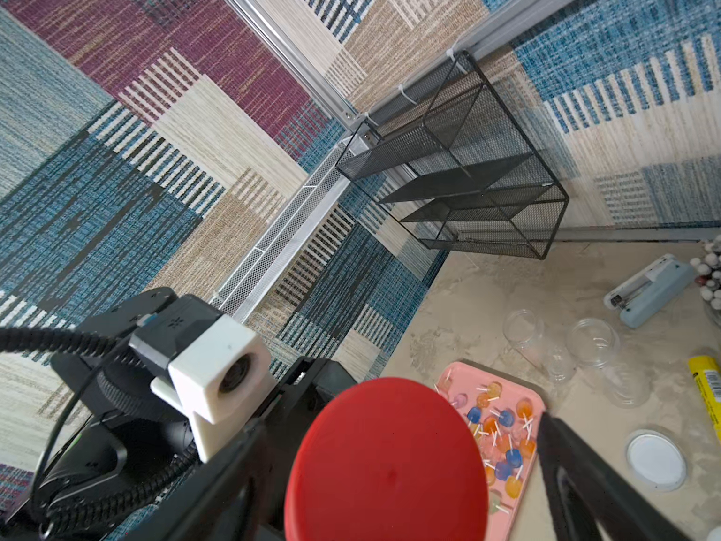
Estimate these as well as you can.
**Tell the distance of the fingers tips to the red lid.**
0.012 meters.

